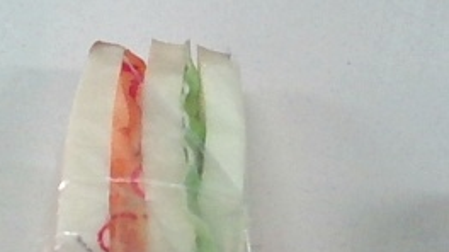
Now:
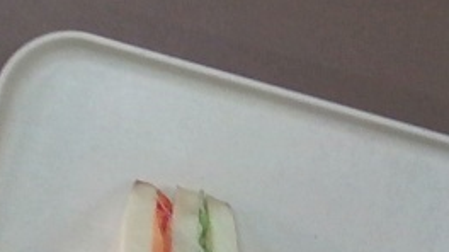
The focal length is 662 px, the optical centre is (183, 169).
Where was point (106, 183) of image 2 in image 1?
[90, 32]
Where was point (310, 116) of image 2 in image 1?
out of view
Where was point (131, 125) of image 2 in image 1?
out of view
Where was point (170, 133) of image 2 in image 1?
out of view
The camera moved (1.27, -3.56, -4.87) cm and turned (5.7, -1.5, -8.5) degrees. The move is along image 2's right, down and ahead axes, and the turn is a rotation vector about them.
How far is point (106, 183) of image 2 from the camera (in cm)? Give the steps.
Match in image 1: (90, 32)
Lens distortion: small
Corrected for the turn = (90, 32) rotated by (-5.7, 1.5, 8.5) degrees = (125, 89)
Parallax in y = 89 − 183 = -94 px
Pixels from centre = 89 − 169 = -80 px
Depth = (focal length × move down − pixels from centre × move ahead) / parallax = (662 × (-3.56) − (-80) × (-4.87)) / (-94) = (-2356.72 − 389.6) / (-94) = -2746.32 / (-94) = 29.2 cm
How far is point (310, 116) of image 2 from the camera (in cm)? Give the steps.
Match in image 1: out of view, so can't triangulate
Depth ≈ 30.1 cm
